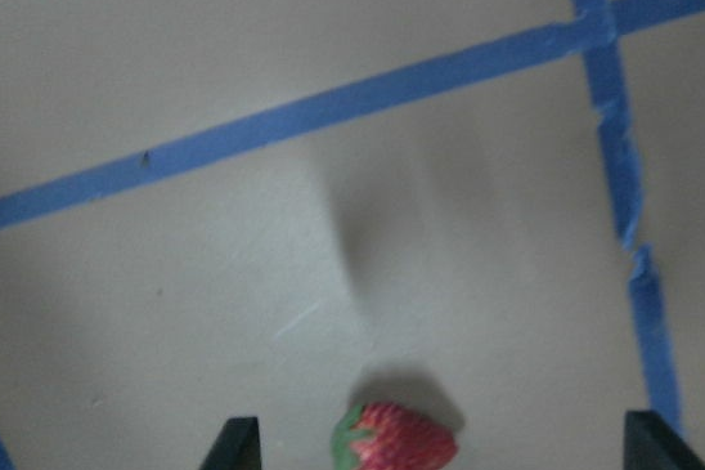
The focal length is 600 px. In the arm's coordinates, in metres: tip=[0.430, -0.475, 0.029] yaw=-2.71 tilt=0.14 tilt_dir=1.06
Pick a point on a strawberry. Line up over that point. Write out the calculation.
Strawberry: at (389, 448)
Spot straight below the gripper: (442, 372)
Offset right in the picture ~ -0.016 m
Offset up in the picture ~ -0.017 m
Picture right, in the arm's axes = (cos(yaw), sin(yaw)) = (cos(-2.71), sin(-2.71)) = (-0.908, -0.418)
Picture up, in the arm's axes = (-sin(yaw), cos(yaw)) = (0.418, -0.908)
Move = offset right * picture right + offset up * picture up = -0.016 * (-0.908, -0.418) + (-0.017) * (0.418, -0.908) = (0.007, 0.022) m
New position = tip + move = (0.430, -0.475) + (0.007, 0.022) = (0.437, -0.453) m
Length of the move = sqrt(0.007**2 + 0.022**2) = 0.023 m
Lined up already (within 0.02 m)? 0.023 >= 0.02, so no
